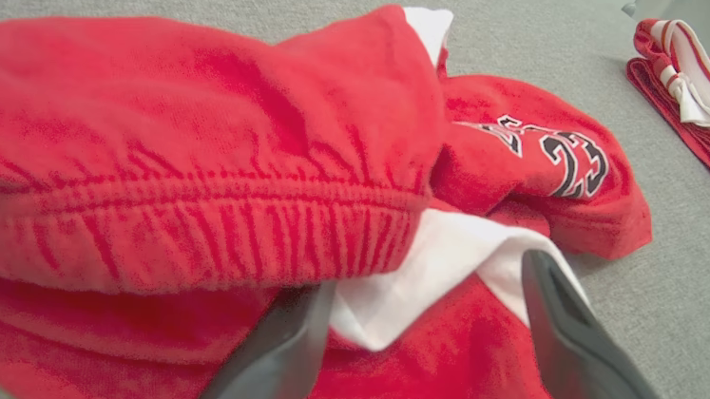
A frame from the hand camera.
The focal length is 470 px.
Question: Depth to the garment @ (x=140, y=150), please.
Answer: About 7.2 centimetres.

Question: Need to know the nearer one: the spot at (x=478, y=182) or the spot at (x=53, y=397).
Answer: The spot at (x=53, y=397).

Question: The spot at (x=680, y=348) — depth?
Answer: About 18.4 centimetres.

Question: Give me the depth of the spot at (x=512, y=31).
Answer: About 32.4 centimetres.

